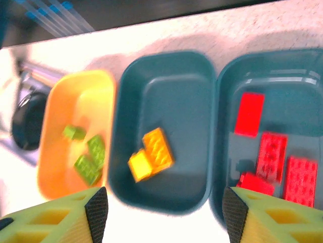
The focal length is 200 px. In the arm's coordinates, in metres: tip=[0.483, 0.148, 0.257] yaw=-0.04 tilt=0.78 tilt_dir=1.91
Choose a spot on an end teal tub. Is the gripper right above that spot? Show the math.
End teal tub: pixel (302, 101)
Spot straight below the gripper: (212, 182)
Offset right in the picture ≈ 0.132 m
Offset up in the picture ≈ 0.112 m
Picture right, in the arm's axes = (cos(yaw), sin(yaw)) = (cos(-0.04), sin(-0.04)) = (0.999, -0.040)
Picture up, in the arm's axes = (-sin(yaw), cos(yaw)) = (0.040, 0.999)
Move = offset right × picture right + offset up × picture up = 0.132 × (0.999, -0.040) + 0.112 × (0.040, 0.999) = (0.136, 0.107) m
New position = tip + move = (0.483, 0.148) + (0.136, 0.107) = (0.619, 0.255) m
Length of the move = √(0.136² + 0.107²) = 0.173 m
Lined up (within 0.02 m)? 0.173 ≥ 0.02, so no
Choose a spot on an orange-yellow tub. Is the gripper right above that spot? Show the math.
Orange-yellow tub: pixel (75, 101)
Spot straight below the gripper: (212, 182)
Offset right in the picture ≈ -0.295 m
Offset up in the picture ≈ 0.172 m
Picture right, in the arm's axes = (cos(yaw), sin(yaw)) = (cos(-0.04), sin(-0.04)) = (0.999, -0.040)
Picture up, in the arm's axes = (-sin(yaw), cos(yaw)) = (0.040, 0.999)
Move = offset right × picture right + offset up × picture up = -0.295 × (0.999, -0.040) + 0.172 × (0.040, 0.999) = (-0.288, 0.184) m
New position = tip + move = (0.483, 0.148) + (-0.288, 0.184) = (0.195, 0.332) m
Length of the move = √((-0.288)² + 0.184²) = 0.342 m
Lined up (within 0.02 m)? 0.342 ≥ 0.02, so no
